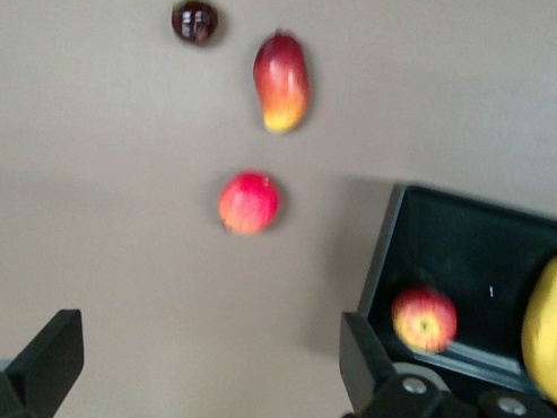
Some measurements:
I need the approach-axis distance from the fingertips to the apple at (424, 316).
33.9cm
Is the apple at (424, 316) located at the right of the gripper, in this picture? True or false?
True
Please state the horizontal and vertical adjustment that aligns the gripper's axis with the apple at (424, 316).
22.9cm right / 14.3cm down
